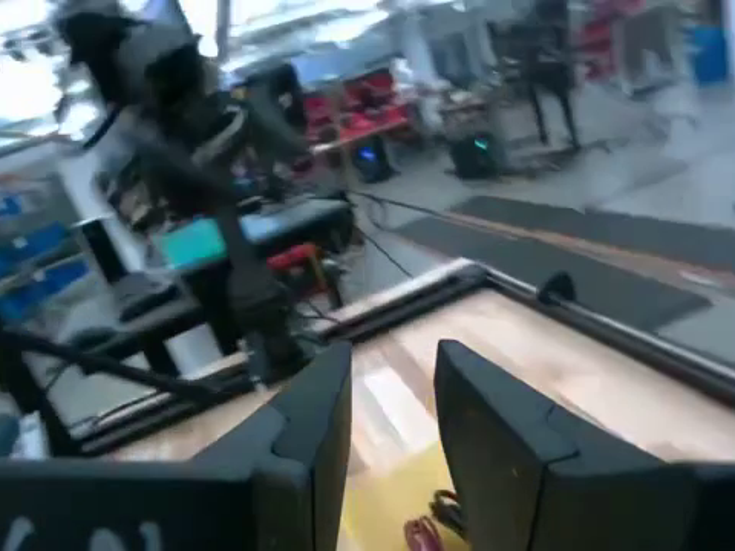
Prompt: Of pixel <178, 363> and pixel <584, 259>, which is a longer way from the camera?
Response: pixel <584, 259>

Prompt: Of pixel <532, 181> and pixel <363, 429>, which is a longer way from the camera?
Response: pixel <532, 181>

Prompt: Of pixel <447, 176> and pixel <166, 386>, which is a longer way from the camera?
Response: pixel <447, 176>

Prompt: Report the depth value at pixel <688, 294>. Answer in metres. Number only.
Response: 2.18

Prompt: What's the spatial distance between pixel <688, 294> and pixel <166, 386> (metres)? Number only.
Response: 2.21

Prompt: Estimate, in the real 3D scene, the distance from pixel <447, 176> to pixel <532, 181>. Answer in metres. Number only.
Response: 1.02

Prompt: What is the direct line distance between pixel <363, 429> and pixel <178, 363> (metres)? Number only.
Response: 0.68

